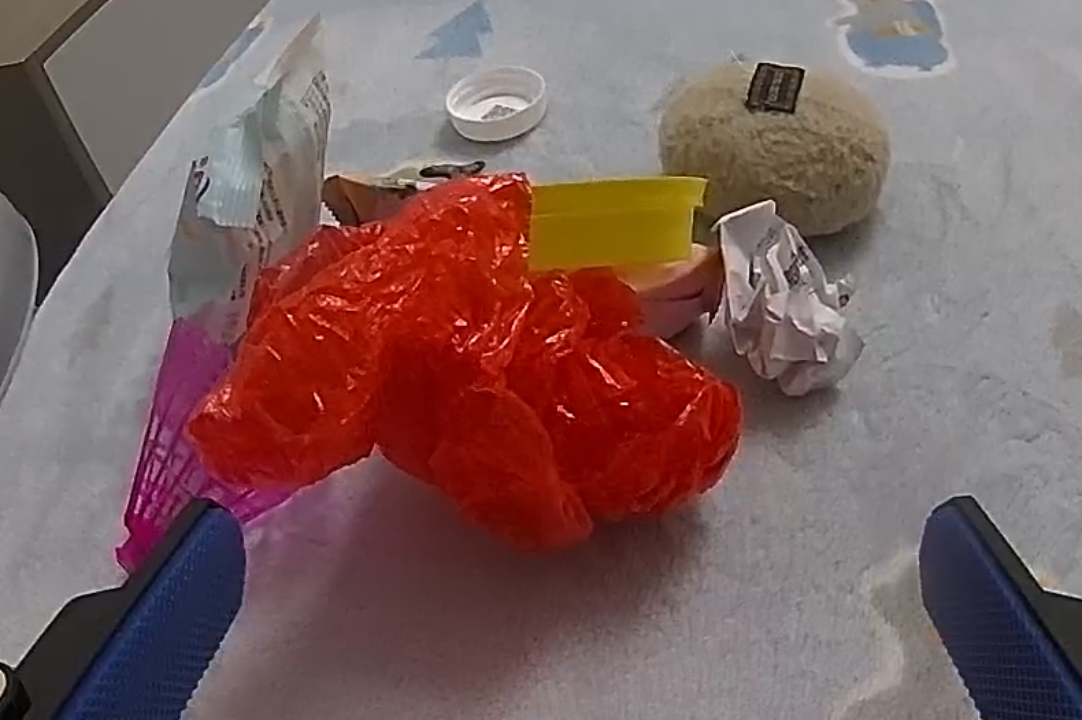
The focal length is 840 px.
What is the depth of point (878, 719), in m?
0.165
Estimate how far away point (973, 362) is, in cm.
22.8
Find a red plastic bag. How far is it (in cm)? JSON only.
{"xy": [414, 340], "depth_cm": 15.0}
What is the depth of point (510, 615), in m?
0.195
